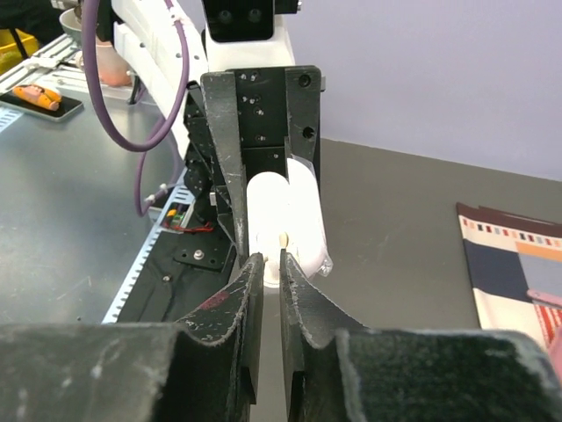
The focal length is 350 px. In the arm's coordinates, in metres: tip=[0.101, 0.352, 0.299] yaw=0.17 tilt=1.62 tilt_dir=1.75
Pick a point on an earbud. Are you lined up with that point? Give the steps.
Earbud: at (283, 238)
Spot straight below the gripper: (268, 279)
Offset right in the image ≈ 0.005 m
Offset up in the image ≈ 0.019 m
Image right, in the arm's axes = (cos(yaw), sin(yaw)) = (cos(0.17), sin(0.17)) = (0.986, 0.169)
Image up, in the arm's axes = (-sin(yaw), cos(yaw)) = (-0.169, 0.986)
Move = offset right × image right + offset up × image up = 0.005 × (0.986, 0.169) + 0.019 × (-0.169, 0.986) = (0.002, 0.020) m
New position = tip + move = (0.101, 0.352) + (0.002, 0.020) = (0.103, 0.372) m
Distance to move = √(0.002² + 0.020²) = 0.02010 m
Lined up (within 0.02 m)? 0.02010 ≥ 0.02, so no
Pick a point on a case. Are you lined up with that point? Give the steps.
Case: at (283, 207)
Spot straight below the gripper: (268, 279)
Offset right in the image ≈ 0.006 m
Offset up in the image ≈ 0.039 m
Image right, in the arm's axes = (cos(yaw), sin(yaw)) = (cos(0.17), sin(0.17)) = (0.986, 0.169)
Image up, in the arm's axes = (-sin(yaw), cos(yaw)) = (-0.169, 0.986)
Move = offset right × image right + offset up × image up = 0.006 × (0.986, 0.169) + 0.039 × (-0.169, 0.986) = (-0.001, 0.039) m
New position = tip + move = (0.101, 0.352) + (-0.001, 0.039) = (0.100, 0.391) m
Distance to move = √((-0.001)² + 0.039²) = 0.039 m
Lined up (within 0.02 m)? 0.039 ≥ 0.02, so no
